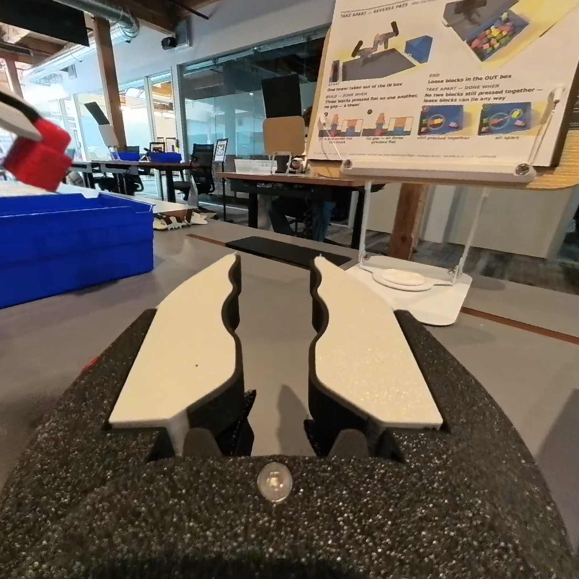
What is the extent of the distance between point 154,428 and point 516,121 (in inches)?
17.47

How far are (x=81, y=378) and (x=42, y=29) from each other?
19.839 feet

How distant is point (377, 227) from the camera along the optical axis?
395.6 cm

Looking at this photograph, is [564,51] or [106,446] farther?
[564,51]

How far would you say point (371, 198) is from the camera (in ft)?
12.539

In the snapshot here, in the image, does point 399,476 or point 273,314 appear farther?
point 273,314

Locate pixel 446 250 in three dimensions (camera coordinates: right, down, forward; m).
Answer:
(1.694, -0.432, 3.243)

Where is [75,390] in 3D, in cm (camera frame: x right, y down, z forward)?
(-5.0, 2.3, 6.5)

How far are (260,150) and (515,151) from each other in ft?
16.204

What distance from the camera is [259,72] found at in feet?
14.140

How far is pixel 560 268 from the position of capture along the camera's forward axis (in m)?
2.794

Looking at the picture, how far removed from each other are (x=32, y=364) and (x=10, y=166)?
175 millimetres

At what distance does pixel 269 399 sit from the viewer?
0.220 m

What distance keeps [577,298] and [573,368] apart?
0.221 meters

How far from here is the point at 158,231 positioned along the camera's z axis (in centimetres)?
68.7

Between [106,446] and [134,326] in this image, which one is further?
[134,326]

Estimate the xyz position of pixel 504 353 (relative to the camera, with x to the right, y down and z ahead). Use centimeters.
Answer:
(20.6, 6.2, 29.4)

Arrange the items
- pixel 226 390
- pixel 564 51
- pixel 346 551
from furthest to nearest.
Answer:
pixel 564 51
pixel 226 390
pixel 346 551

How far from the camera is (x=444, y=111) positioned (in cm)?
35.7

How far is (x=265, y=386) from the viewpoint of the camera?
0.232 meters

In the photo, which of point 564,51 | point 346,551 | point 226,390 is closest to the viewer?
point 346,551

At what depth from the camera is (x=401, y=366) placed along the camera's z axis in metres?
0.076
